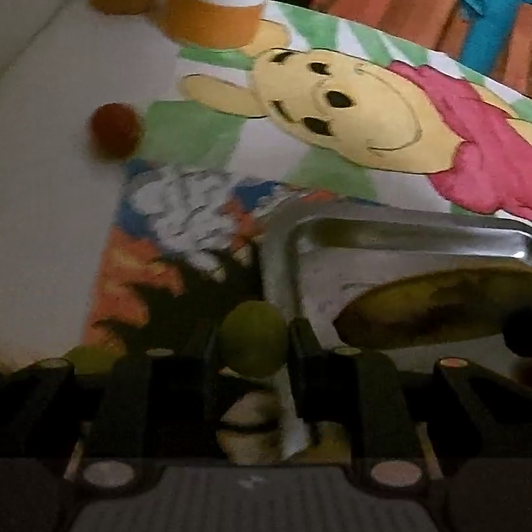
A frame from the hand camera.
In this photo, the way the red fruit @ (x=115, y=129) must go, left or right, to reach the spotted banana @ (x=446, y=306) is right.
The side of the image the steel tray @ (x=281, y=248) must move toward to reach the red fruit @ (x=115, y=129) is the left.
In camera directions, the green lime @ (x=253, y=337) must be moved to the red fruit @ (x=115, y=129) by 3.0 inches left, 3.2 inches up and 5.0 inches forward.
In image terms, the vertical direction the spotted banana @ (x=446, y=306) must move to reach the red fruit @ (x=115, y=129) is up.
